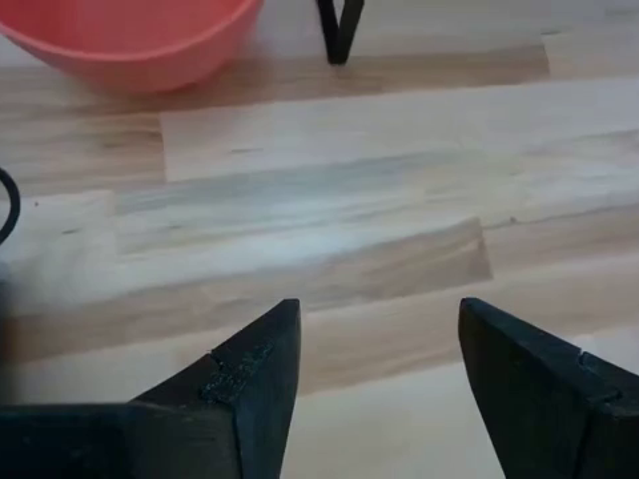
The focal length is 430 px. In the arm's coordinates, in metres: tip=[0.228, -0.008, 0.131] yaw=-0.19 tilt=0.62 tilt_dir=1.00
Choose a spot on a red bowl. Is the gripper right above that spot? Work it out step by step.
Red bowl: at (127, 28)
Spot straight below the gripper: (295, 332)
Error right in the image ≈ -0.109 m
Error up in the image ≈ 0.182 m
Image right, in the arm's axes = (cos(yaw), sin(yaw)) = (cos(-0.19), sin(-0.19)) = (0.982, -0.189)
Image up, in the arm's axes = (-sin(yaw), cos(yaw)) = (0.189, 0.982)
Move = error right * image right + error up * image up = -0.109 * (0.982, -0.189) + 0.182 * (0.189, 0.982) = (-0.073, 0.199) m
Goal = tip + move = (0.228, -0.008) + (-0.073, 0.199) = (0.155, 0.191) m
Distance to move = sqrt((-0.073)^2 + 0.199^2) = 0.212 m
Lined up (within 0.02 m)? 0.212 >= 0.02, so no
